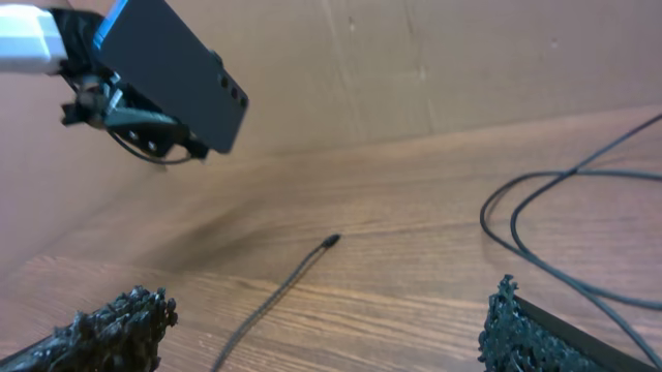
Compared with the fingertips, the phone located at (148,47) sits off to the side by 0.143 m left.
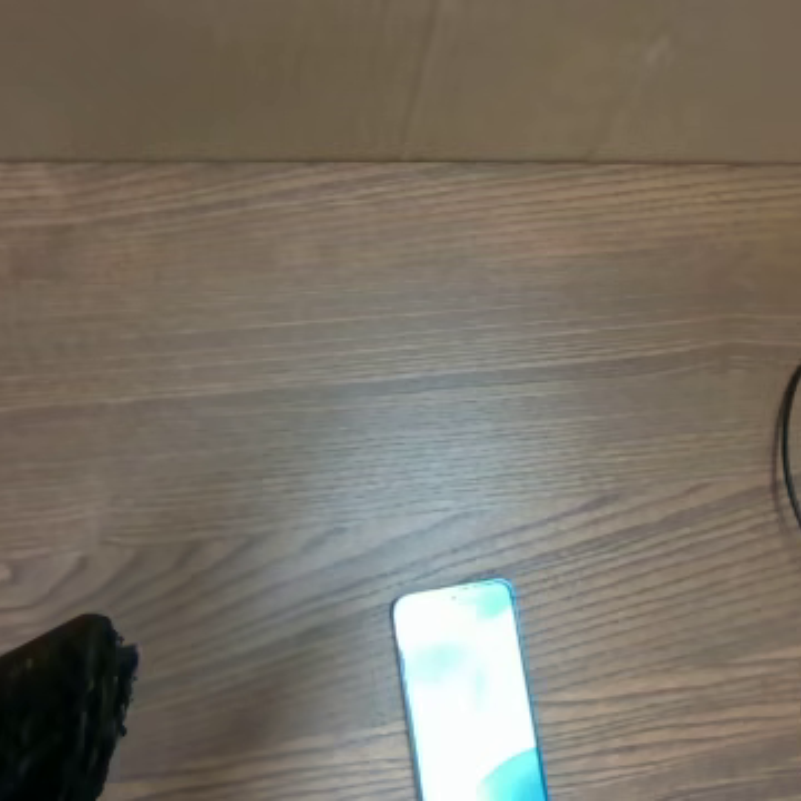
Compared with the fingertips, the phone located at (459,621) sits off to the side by 0.012 m left.
